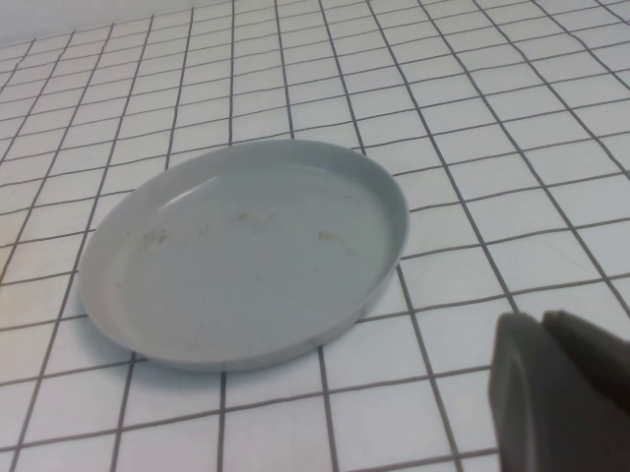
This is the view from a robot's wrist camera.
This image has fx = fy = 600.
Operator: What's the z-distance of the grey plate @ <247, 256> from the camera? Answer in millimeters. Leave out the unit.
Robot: 370
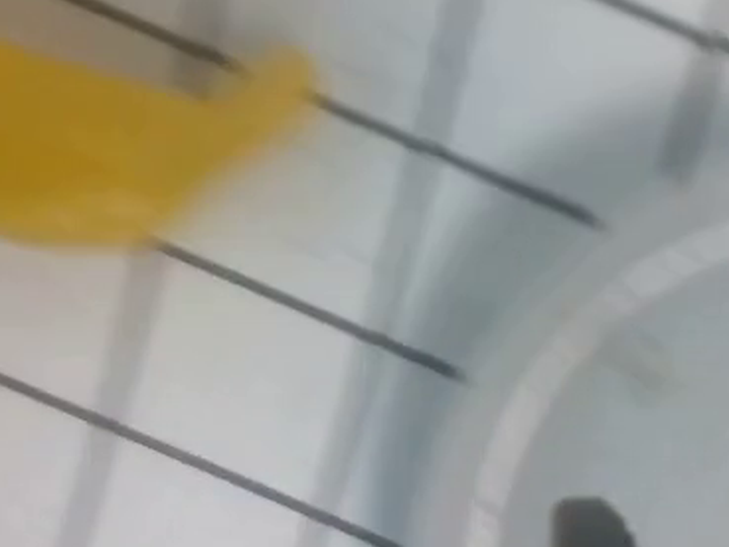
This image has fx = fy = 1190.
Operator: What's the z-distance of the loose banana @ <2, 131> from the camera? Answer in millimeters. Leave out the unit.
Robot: 262
